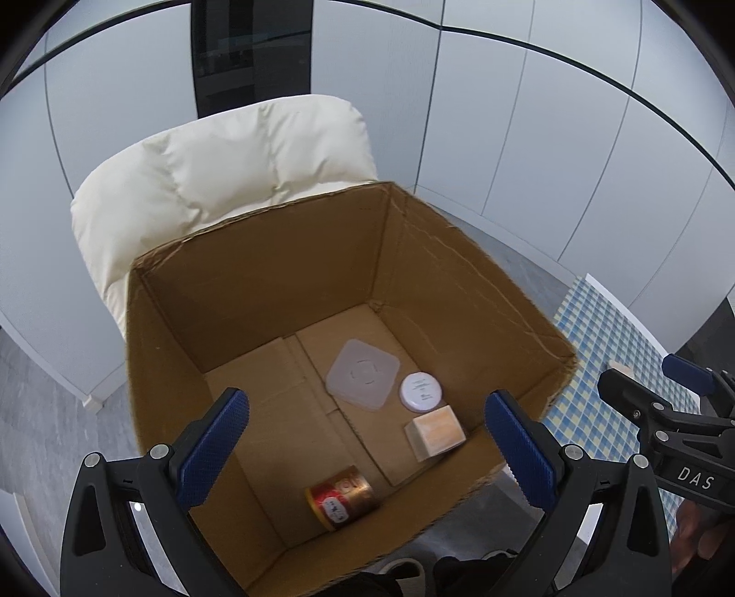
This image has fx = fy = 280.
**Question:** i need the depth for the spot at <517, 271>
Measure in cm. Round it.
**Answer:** about 121 cm

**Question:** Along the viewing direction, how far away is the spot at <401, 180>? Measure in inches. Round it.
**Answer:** about 55 in

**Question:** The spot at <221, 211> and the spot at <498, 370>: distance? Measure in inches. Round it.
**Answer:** about 17 in

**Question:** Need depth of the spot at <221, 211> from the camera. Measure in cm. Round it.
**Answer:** about 38 cm

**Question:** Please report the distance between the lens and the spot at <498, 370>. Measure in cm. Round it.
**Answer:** about 27 cm

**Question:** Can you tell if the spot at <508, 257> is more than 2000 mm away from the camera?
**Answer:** no

